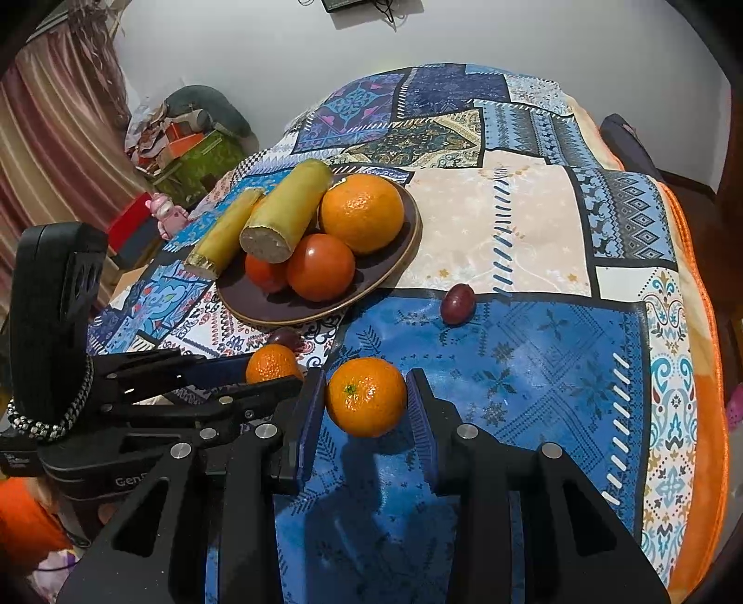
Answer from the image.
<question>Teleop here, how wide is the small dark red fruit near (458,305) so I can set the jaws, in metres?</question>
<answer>0.022 metres</answer>
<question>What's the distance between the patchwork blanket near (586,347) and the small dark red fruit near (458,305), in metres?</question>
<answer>0.087 metres</answer>
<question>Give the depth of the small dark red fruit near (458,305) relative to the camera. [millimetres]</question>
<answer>169 millimetres</answer>
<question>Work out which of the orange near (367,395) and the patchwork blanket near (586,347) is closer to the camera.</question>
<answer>the orange</answer>
